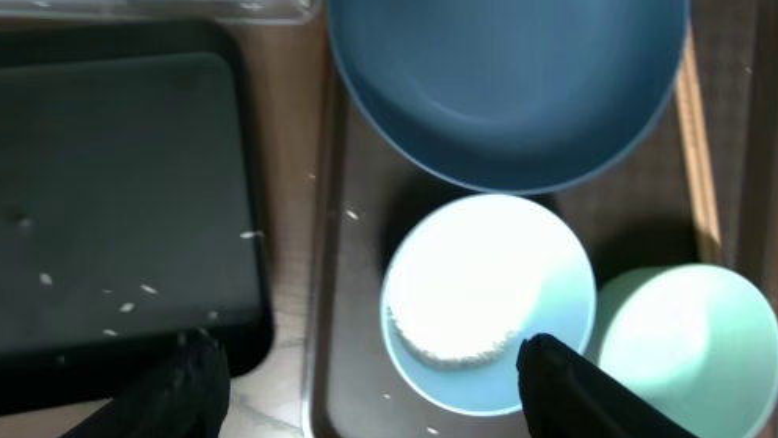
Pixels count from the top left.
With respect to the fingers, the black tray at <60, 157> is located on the left.
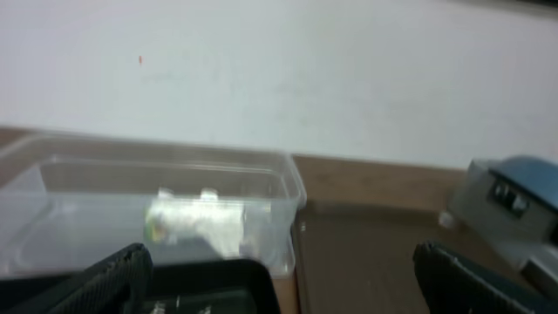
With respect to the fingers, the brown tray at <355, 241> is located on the right.
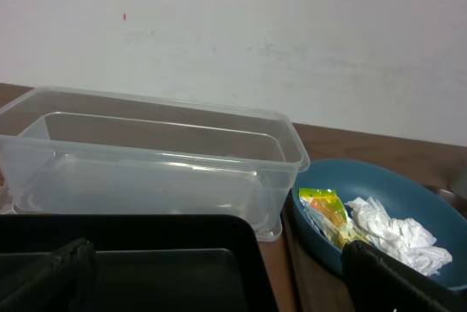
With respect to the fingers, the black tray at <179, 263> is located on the left.
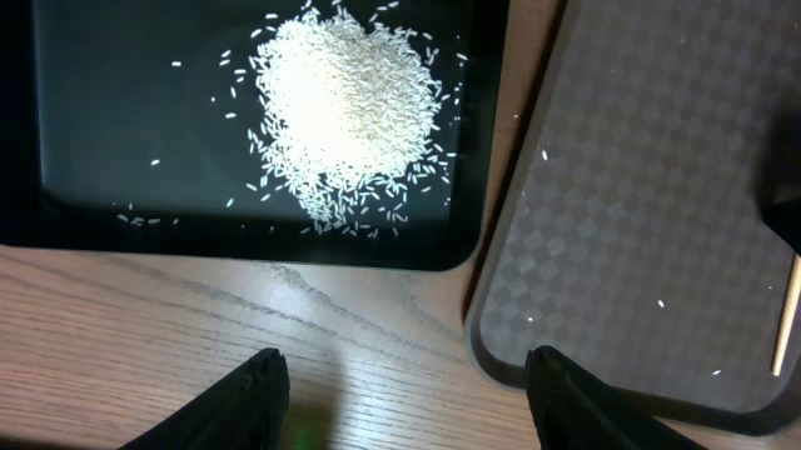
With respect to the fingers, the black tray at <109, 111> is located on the left.
